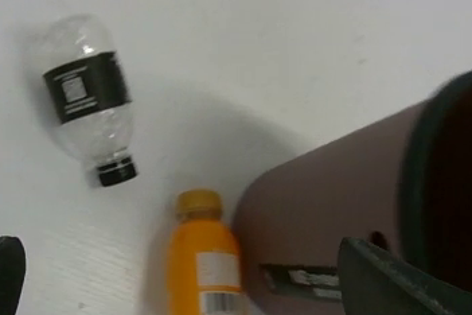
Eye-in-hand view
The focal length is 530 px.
Prompt: If the picture were mirrored horizontally, on which side of the orange bottle at (203, 267) would the dark label at (86, 85) show up, right or left?
Response: Right

Prompt: If the dark label at (86, 85) is handed over to where the orange bottle at (203, 267) sits, which way does it travel in the image, right or left?
Response: Right

